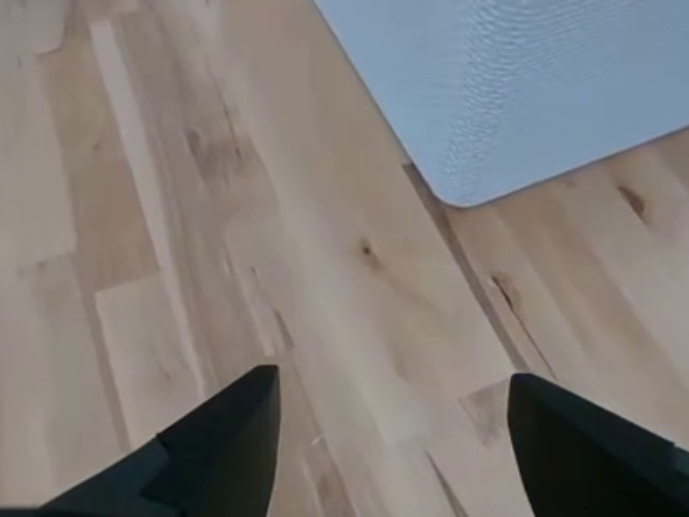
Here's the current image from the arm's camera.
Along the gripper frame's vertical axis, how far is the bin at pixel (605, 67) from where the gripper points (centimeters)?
6.6 up

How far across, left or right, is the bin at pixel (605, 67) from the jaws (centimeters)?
13.1 to the right

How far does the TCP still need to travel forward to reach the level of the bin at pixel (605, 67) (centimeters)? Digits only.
23.9

